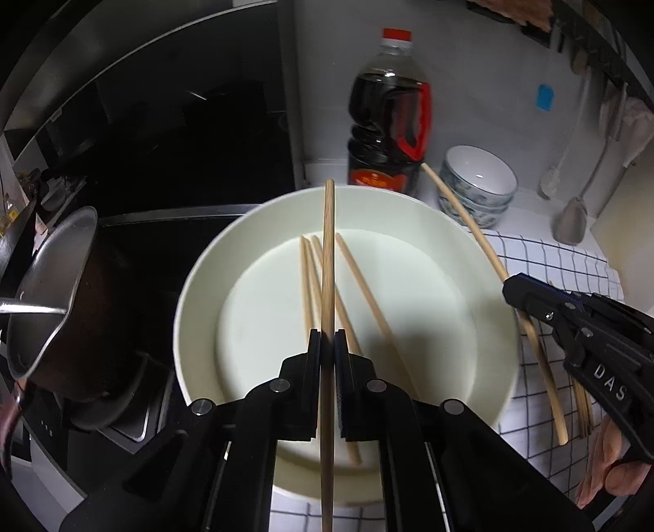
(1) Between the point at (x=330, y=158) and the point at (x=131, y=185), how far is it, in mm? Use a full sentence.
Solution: The segment joining the point at (x=131, y=185) and the point at (x=330, y=158) has a length of 362 millimeters.
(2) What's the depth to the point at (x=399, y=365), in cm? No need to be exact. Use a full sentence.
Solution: From the viewpoint of this photo, the point at (x=399, y=365) is 21 centimeters away.
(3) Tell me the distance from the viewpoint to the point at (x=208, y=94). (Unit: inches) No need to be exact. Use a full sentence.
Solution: The point at (x=208, y=94) is at a depth of 9 inches.
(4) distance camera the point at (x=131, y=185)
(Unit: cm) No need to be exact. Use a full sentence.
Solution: The point at (x=131, y=185) is at a depth of 33 centimeters.
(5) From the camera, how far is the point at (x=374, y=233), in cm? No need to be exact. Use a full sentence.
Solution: From the lens, the point at (x=374, y=233) is about 30 centimeters away.
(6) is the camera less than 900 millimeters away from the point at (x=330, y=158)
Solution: yes
